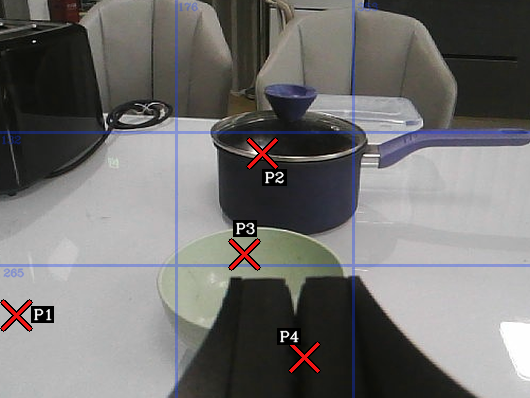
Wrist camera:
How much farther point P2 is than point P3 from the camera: 0.103 m.
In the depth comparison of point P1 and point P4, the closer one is point P4.
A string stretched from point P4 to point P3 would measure 0.359 m.
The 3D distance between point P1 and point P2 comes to 0.270 m.
